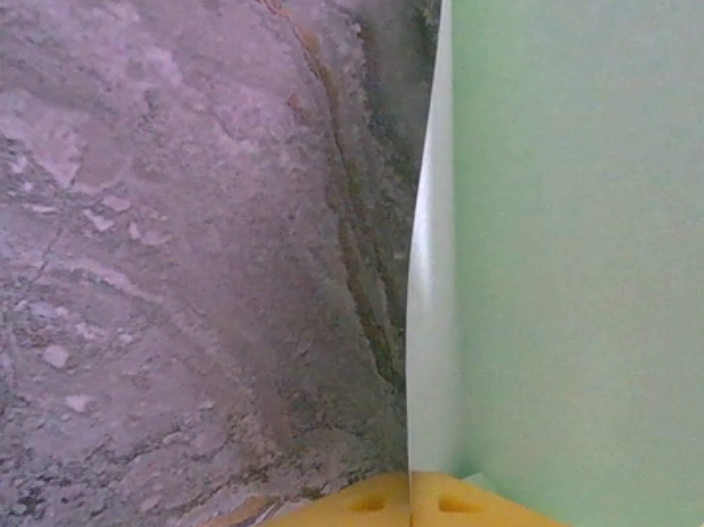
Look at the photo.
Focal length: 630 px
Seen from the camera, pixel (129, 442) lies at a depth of 85 mm.
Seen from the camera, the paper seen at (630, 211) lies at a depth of 91 mm.
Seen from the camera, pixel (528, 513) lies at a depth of 73 mm.
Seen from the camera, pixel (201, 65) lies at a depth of 82 mm.
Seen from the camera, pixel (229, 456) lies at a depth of 95 mm.
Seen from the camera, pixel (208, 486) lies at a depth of 94 mm.
